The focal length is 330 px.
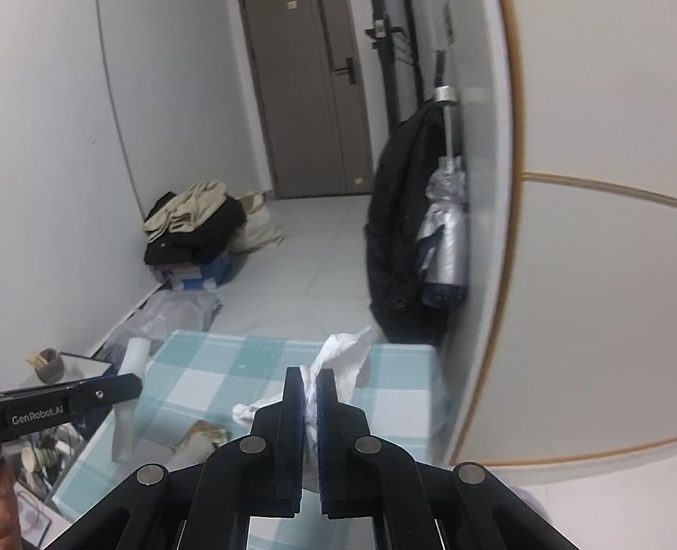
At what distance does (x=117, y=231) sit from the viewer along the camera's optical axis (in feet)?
3.892

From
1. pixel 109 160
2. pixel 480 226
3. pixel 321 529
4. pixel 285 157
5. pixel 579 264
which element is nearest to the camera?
pixel 321 529

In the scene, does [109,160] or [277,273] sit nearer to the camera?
[109,160]

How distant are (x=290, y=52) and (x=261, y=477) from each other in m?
2.682

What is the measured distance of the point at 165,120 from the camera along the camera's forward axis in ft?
4.734

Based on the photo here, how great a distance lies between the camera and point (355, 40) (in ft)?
6.430

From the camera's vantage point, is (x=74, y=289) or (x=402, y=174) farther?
(x=74, y=289)

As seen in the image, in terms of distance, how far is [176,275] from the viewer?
1.492 m

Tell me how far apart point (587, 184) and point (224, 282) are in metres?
1.542

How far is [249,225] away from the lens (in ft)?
5.566

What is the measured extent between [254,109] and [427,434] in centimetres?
259.0

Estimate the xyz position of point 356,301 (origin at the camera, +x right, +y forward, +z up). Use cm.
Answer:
(7.0, 132.6, -10.5)

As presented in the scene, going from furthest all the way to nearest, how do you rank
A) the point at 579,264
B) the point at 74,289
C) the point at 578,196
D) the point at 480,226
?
the point at 74,289 → the point at 480,226 → the point at 579,264 → the point at 578,196

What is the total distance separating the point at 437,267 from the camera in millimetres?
474

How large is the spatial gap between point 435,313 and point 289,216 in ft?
6.064

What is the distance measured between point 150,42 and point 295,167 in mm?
1536

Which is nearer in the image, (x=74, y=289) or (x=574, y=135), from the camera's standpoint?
(x=574, y=135)

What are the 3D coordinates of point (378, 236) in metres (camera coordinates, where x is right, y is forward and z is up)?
(0.069, 0.563, 0.065)

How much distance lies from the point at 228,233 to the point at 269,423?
4.664 ft

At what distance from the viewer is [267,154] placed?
8.325 feet

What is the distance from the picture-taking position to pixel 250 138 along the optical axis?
2.415 m

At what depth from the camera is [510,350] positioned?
39.9 centimetres

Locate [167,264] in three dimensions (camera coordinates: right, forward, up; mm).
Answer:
(-738, 1305, 53)
